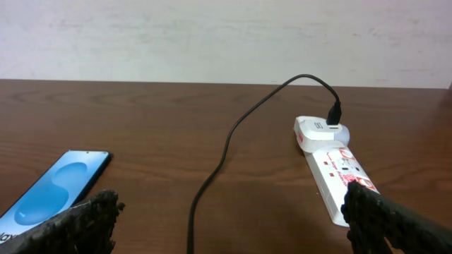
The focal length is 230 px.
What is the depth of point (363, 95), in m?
0.554
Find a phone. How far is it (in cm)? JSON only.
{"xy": [61, 187], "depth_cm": 29.6}
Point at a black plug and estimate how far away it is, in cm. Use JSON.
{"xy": [335, 113], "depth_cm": 32.9}
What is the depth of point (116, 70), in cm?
59.9
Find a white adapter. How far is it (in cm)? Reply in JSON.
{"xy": [322, 138], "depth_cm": 32.3}
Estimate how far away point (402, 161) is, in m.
0.354
